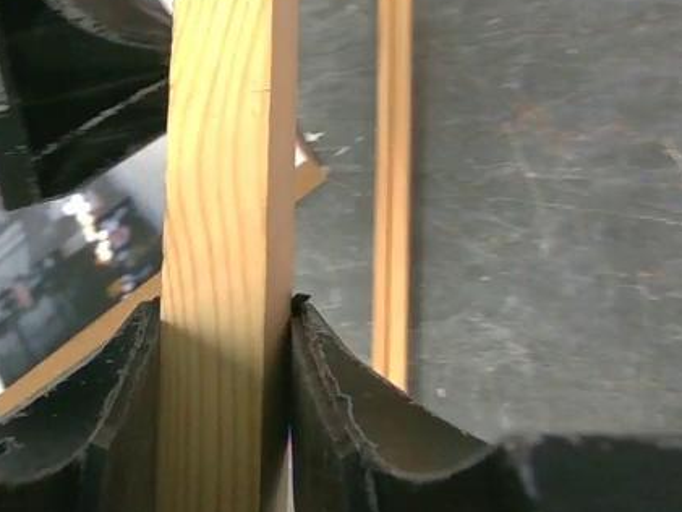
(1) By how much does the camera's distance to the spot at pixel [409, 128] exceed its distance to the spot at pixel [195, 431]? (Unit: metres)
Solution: 0.338
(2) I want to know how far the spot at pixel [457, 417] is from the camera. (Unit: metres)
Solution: 0.443
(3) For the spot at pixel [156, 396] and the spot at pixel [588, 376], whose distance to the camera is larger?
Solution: spot at pixel [588, 376]
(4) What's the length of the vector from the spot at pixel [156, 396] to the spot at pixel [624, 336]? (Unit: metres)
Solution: 0.381
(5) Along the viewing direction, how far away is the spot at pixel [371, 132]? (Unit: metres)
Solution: 0.466
